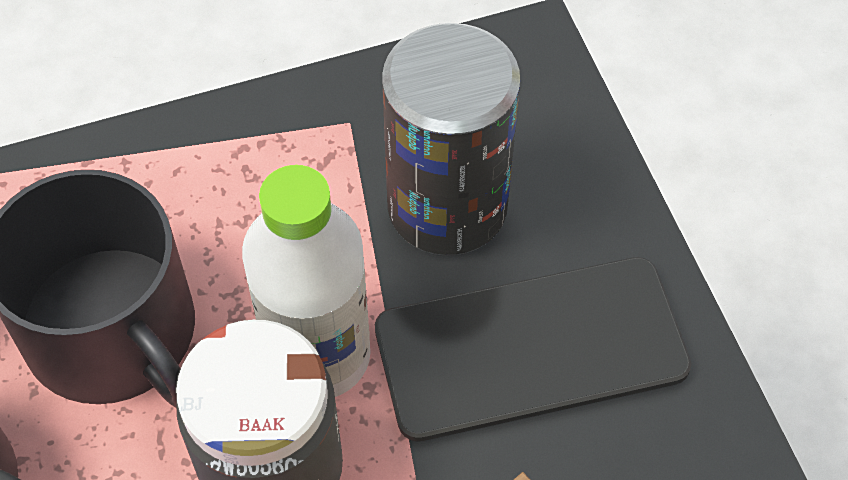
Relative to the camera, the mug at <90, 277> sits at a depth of 74.0cm.
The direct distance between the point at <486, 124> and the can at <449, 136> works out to 1.8cm.
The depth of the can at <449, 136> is 65.1cm.
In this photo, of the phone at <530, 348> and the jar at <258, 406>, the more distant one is the phone.
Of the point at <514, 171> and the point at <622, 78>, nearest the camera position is the point at <514, 171>.
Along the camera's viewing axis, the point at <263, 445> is 59.1cm out.
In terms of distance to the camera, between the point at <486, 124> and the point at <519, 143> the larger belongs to the point at <519, 143>.
